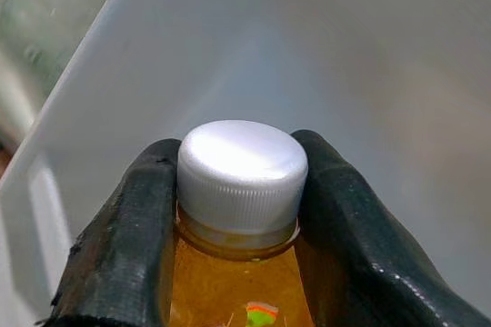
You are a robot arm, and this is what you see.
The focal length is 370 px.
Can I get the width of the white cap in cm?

Looks like 2.5 centimetres.

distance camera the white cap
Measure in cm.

The camera is 7.1 centimetres from the white cap.

